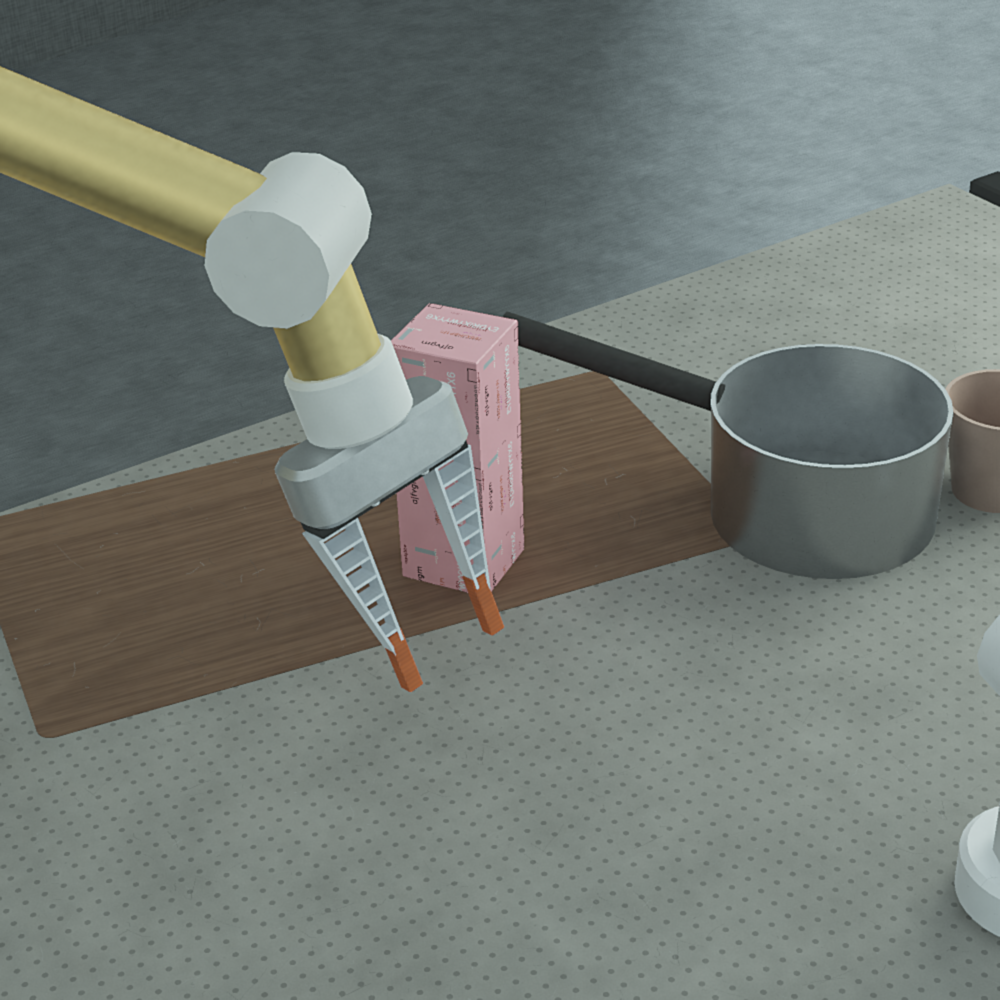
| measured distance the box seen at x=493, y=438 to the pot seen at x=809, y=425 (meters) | 0.30 |
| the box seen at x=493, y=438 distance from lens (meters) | 1.29 |
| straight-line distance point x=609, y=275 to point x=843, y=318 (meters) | 1.44 |
